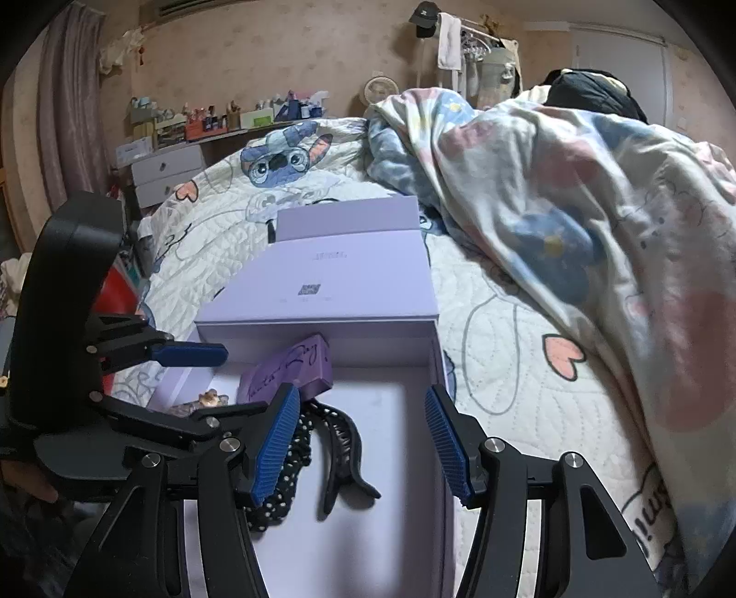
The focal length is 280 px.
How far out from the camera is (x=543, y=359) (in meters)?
0.23

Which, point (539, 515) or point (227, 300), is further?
point (227, 300)

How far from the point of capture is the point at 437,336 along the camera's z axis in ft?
0.64

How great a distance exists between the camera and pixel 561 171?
26.1cm

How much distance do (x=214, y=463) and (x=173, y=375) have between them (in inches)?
7.33

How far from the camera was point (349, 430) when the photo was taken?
0.18 metres

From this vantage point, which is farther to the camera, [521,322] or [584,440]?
[521,322]

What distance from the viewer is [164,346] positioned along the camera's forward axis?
15.2 cm

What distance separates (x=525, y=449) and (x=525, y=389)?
56 millimetres

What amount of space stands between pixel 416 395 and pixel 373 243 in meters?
0.21

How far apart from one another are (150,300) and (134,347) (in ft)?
0.83

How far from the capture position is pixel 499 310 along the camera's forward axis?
0.28 meters

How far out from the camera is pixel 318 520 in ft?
0.50

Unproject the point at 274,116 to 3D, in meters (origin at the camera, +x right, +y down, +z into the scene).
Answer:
(-0.477, -1.076, 1.210)

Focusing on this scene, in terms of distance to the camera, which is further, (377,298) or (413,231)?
(413,231)

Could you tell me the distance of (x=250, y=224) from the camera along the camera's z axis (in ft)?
1.55

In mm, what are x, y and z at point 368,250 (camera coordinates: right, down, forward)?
(7, -77, 334)

